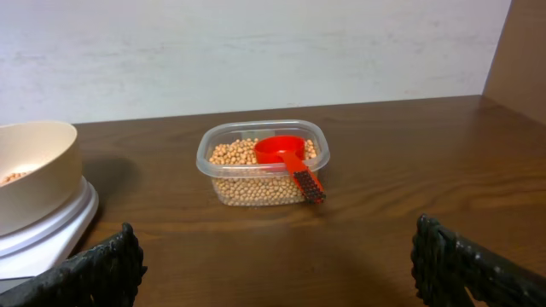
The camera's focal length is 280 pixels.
How much more forward travel do the fingers need to be level with the scale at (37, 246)? Tell me briefly. Answer: 5.7 in or so.
How much more forward travel do the fingers need to be level with the rigid red plastic scoop? Tell me briefly. Answer: 8.5 in or so.
How much more forward travel do the fingers need to be level with the bowl at (38, 143)? Tell me briefly. Answer: 10.1 in or so.
How big is the sideways gap from the hand to the bowl at (38, 143), and which way? Tell me briefly. Answer: For the bowl at (38, 143): 12.0 in to the left.
